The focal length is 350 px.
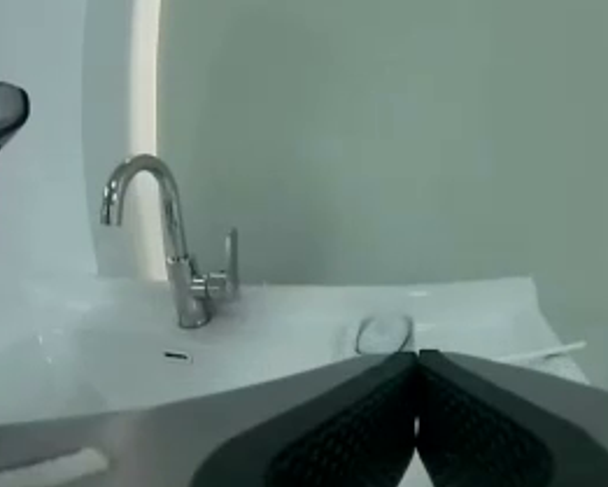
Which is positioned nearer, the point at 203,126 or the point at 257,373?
the point at 257,373

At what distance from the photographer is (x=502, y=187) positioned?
556mm

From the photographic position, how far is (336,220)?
0.68 metres

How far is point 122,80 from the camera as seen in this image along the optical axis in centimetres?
69.1

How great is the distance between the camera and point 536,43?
461 millimetres

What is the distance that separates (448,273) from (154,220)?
2.105 feet

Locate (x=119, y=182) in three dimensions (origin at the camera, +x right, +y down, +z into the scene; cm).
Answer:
(-21.3, -6.2, 40.5)

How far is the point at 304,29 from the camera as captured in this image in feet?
1.98

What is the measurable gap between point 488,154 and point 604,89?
0.26 m

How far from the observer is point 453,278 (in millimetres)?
635

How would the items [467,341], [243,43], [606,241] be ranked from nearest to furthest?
[467,341], [606,241], [243,43]

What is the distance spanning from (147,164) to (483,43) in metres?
0.57

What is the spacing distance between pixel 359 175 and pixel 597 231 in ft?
1.56

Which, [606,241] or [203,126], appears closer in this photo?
[606,241]

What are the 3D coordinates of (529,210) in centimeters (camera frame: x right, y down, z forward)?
(40.5, -4.9, 54.9)

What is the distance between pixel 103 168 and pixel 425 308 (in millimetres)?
640

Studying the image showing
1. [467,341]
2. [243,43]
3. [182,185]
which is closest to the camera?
[467,341]

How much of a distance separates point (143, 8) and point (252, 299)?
667mm

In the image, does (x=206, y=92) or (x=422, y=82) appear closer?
(x=422, y=82)

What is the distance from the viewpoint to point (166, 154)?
2.565ft

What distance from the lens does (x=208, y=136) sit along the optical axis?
73.1 cm

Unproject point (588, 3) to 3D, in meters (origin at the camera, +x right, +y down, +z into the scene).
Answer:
(0.492, -0.434, 0.400)

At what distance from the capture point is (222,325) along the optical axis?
1.836 feet
